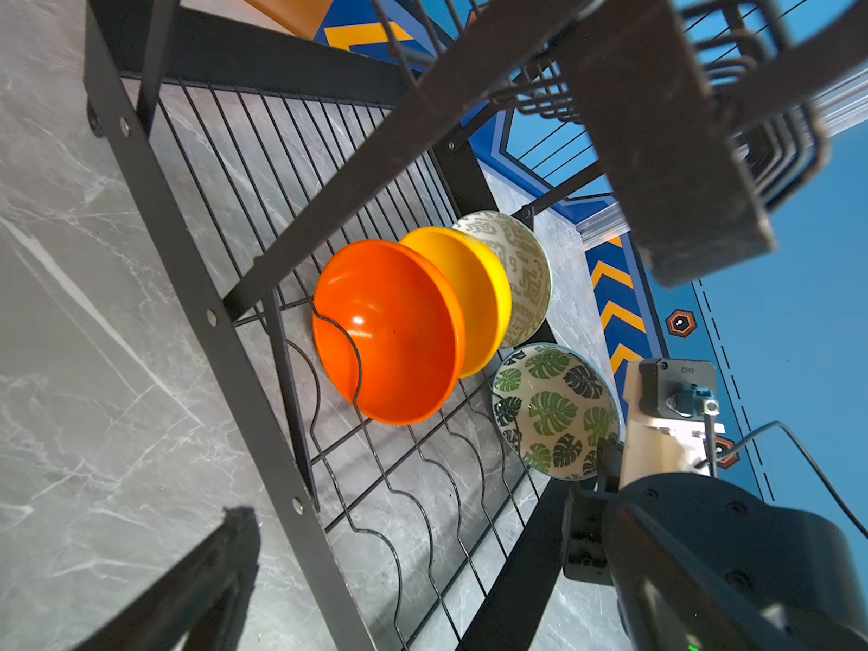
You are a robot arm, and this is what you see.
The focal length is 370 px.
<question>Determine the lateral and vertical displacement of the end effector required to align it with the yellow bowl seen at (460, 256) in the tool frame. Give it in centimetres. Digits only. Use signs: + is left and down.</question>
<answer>(-1.4, -1.2)</answer>
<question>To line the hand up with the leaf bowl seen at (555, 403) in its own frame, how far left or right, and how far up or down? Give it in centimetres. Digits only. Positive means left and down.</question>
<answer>(-11.4, +14.4)</answer>
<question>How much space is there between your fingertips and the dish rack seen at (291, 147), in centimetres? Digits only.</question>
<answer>30.0</answer>
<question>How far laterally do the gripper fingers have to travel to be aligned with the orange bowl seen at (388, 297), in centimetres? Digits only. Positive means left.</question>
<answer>+3.5</answer>
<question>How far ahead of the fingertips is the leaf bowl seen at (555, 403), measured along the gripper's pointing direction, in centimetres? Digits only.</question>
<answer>22.6</answer>
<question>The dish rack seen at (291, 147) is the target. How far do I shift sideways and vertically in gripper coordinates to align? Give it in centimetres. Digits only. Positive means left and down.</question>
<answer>(+12.2, -7.1)</answer>
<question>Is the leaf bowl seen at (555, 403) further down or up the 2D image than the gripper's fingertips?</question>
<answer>up</answer>
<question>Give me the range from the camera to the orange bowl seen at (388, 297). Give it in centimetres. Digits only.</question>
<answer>24.7</answer>
